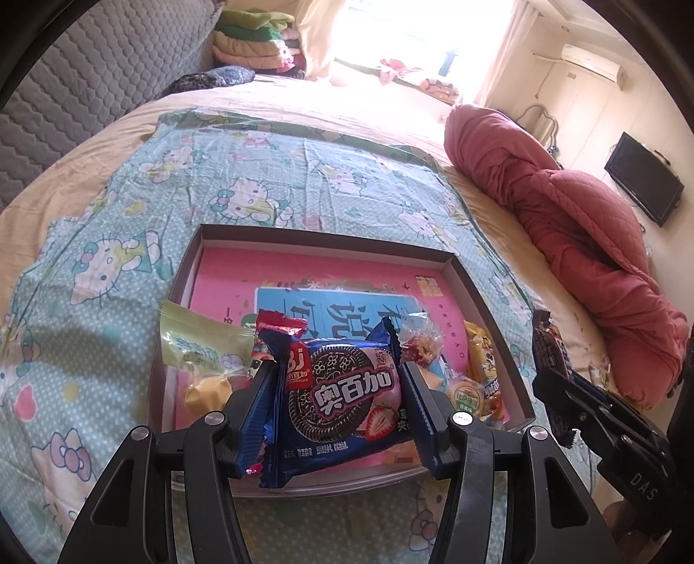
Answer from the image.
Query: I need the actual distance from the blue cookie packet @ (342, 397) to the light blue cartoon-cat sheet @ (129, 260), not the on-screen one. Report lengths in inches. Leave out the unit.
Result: 9.7
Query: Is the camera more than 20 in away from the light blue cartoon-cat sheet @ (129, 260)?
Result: No
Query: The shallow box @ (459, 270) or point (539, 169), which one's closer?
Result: shallow box @ (459, 270)
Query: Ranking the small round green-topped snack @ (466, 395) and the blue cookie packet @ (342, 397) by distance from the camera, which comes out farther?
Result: small round green-topped snack
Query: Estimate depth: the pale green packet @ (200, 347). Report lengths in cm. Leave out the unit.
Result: 15.1
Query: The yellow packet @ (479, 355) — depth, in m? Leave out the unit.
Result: 0.221
